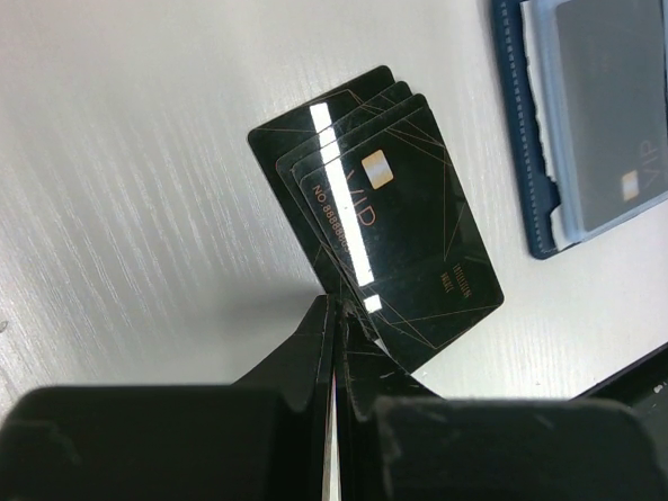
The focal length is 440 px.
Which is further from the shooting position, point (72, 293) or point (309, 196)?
point (309, 196)

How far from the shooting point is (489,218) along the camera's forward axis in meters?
0.171

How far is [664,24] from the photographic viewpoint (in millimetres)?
173

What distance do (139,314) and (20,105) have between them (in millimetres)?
63

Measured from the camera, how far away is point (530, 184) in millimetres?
171

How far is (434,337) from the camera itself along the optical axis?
0.171 metres

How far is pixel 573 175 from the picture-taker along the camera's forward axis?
6.83 inches

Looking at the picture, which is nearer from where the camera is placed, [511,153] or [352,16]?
[352,16]

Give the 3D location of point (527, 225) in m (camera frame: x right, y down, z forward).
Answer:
(0.079, -0.010, 0.178)

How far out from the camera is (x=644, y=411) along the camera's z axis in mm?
231

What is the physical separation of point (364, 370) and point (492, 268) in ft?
0.353

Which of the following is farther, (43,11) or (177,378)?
(177,378)

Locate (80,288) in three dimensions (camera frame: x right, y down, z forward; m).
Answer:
(-0.071, 0.011, 0.122)

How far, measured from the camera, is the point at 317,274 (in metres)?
0.148

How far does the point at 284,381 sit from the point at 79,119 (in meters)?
0.089

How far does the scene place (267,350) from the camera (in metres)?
0.146

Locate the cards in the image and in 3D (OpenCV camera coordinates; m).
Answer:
[398, 226], at (0.023, -0.008, 0.156)

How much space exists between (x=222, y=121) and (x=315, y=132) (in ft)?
0.095
